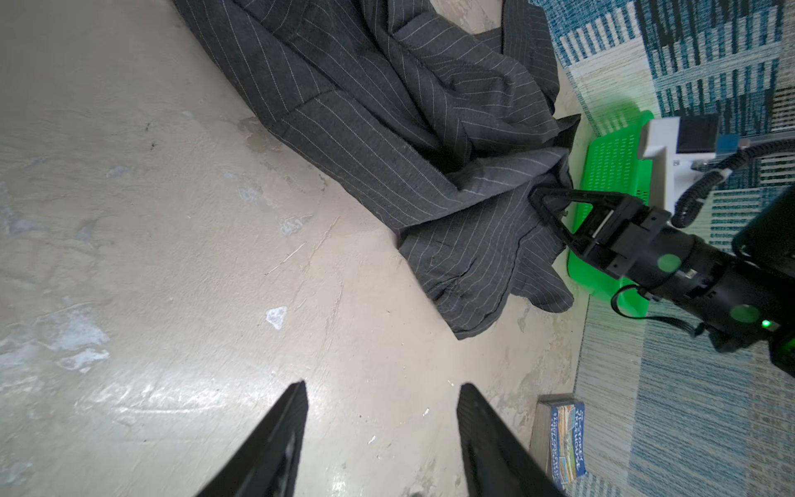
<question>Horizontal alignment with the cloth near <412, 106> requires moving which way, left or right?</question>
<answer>Right</answer>
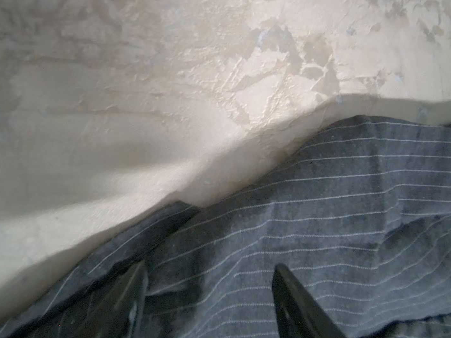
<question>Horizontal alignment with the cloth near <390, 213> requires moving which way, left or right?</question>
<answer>Right</answer>
